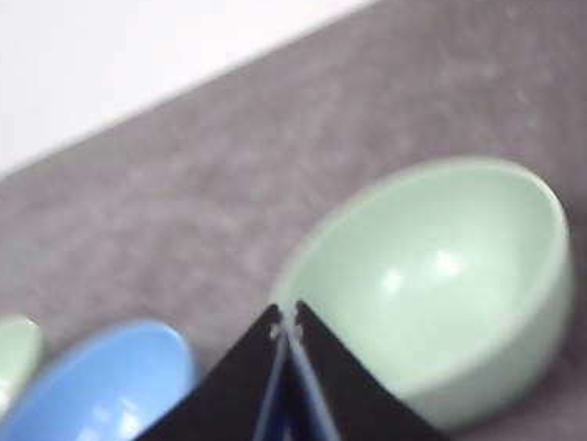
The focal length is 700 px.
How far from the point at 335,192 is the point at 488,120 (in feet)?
0.382

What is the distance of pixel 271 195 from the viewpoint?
1.830ft

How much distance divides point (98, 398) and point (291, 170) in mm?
243

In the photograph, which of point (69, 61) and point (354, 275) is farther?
point (69, 61)

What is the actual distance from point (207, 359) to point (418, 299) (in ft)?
0.463

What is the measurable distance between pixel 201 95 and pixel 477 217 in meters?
0.580

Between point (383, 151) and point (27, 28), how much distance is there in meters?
0.594

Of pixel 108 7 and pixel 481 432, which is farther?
pixel 108 7

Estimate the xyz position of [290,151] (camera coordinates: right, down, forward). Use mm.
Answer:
(-3, -59, 601)

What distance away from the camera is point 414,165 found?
477 mm

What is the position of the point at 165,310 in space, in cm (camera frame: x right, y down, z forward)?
(-9.2, 6.5, 50.7)

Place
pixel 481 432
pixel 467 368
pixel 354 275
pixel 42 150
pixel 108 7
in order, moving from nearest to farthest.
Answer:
pixel 467 368
pixel 481 432
pixel 354 275
pixel 108 7
pixel 42 150

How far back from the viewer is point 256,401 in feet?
0.308

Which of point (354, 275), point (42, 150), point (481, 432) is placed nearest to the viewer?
point (481, 432)

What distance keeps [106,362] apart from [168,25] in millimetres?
548

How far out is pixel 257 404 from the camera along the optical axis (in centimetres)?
9.3

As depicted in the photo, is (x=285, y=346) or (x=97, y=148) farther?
(x=97, y=148)

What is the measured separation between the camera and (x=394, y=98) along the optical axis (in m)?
0.575

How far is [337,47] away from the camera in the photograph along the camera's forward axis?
0.744 meters

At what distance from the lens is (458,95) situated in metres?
0.519

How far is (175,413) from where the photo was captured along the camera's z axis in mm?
90

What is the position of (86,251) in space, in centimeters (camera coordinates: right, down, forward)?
(-19.8, 3.0, 67.1)

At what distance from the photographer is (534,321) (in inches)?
10.23
